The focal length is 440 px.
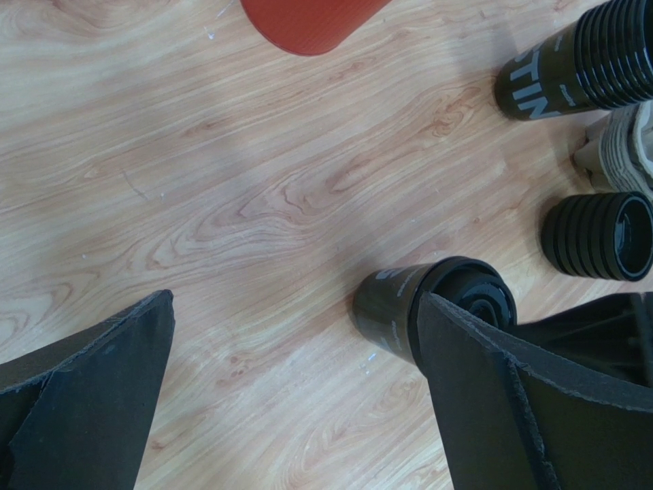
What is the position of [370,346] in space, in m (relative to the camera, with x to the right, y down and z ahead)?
(0.038, 0.088, 0.388)

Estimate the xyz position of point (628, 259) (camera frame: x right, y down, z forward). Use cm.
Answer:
(31.3, 1.5, 47.6)

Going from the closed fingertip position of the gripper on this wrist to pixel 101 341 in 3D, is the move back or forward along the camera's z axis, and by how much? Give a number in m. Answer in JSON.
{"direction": "back", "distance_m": 0.055}

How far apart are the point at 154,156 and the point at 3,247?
11.0 cm

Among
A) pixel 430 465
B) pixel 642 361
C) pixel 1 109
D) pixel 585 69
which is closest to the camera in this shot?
pixel 642 361

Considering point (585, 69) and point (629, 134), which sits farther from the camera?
point (629, 134)

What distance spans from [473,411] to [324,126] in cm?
30.1

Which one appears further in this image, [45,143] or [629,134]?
[629,134]

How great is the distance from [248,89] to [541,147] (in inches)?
13.48

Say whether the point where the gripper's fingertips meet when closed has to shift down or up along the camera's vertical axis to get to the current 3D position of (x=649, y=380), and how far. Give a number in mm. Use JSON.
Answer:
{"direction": "down", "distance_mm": 39}

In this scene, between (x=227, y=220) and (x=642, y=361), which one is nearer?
(x=642, y=361)

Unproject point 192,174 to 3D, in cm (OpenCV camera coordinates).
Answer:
(-9.7, -5.1, 31.4)

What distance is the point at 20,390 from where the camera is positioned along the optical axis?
0.215 ft

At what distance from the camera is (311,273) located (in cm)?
36.0

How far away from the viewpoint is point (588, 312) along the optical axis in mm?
258

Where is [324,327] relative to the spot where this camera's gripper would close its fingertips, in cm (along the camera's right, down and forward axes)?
(0.8, 4.8, 21.7)

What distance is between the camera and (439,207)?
430mm

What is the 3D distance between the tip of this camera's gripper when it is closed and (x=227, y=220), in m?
0.193

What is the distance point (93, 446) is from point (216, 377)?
242mm

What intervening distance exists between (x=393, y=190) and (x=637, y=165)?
0.885ft

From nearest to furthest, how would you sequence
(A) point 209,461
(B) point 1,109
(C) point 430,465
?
(B) point 1,109 → (A) point 209,461 → (C) point 430,465

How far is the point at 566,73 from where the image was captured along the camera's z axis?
0.392 metres

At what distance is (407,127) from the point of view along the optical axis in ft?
1.352

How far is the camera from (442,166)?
43.3cm

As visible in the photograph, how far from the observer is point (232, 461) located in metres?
0.325

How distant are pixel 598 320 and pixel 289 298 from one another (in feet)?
0.673

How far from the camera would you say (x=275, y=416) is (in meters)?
0.343
